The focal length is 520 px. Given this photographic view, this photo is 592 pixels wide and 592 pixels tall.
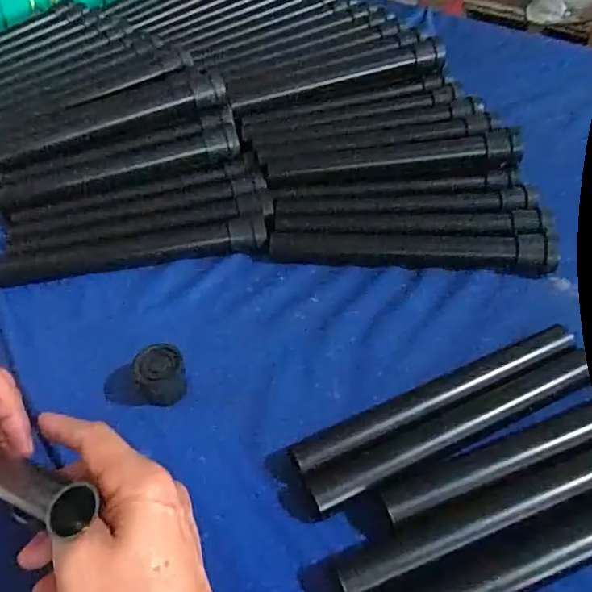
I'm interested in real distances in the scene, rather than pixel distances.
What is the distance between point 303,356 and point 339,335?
3.5 cm

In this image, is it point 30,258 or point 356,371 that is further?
point 30,258

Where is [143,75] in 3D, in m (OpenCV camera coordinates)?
(-0.171, -0.247, 0.587)

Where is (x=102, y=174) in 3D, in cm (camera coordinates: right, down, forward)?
(-19.7, -12.3, 53.3)

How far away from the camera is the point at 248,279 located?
0.467m

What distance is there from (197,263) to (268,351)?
0.403ft

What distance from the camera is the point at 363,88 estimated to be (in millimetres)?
593

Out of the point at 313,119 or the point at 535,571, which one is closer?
the point at 535,571

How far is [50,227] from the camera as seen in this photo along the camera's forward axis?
1.630 ft

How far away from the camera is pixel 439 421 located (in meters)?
0.343

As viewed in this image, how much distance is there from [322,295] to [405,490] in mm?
187

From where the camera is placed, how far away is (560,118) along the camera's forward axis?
62.8cm

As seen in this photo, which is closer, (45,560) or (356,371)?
(45,560)

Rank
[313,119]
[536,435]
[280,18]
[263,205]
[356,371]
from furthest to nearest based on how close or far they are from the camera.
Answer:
[280,18]
[313,119]
[263,205]
[356,371]
[536,435]

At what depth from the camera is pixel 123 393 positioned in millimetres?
388

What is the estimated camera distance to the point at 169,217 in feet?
1.653

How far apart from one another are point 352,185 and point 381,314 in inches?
5.92

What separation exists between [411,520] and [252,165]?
37.5 cm

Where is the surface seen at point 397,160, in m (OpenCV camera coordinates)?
(0.100, -0.134, 0.519)

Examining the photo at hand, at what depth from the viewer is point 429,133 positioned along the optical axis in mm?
533

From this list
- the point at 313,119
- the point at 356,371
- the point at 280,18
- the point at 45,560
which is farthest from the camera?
the point at 280,18

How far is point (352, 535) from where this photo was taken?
307mm

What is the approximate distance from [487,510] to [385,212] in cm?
28.0
